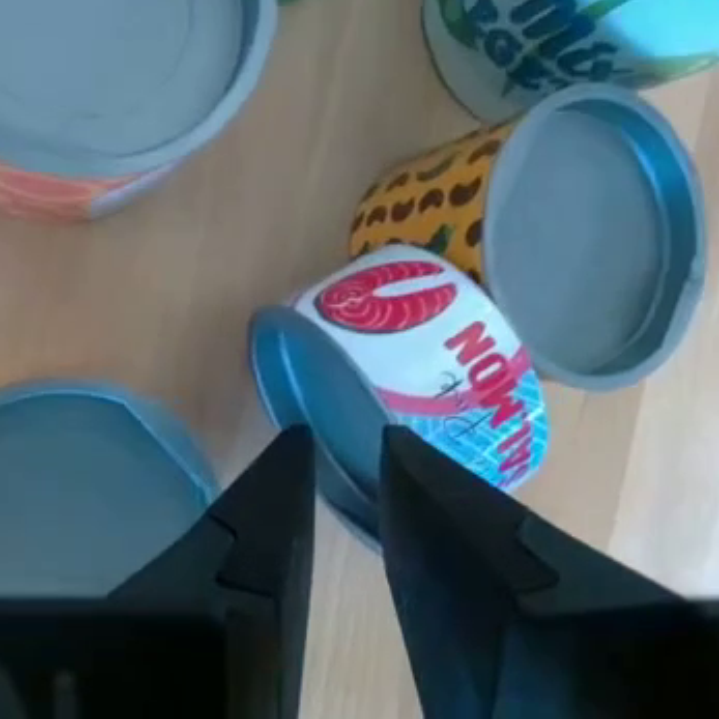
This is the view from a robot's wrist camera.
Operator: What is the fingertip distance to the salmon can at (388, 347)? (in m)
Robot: about 0.024 meters
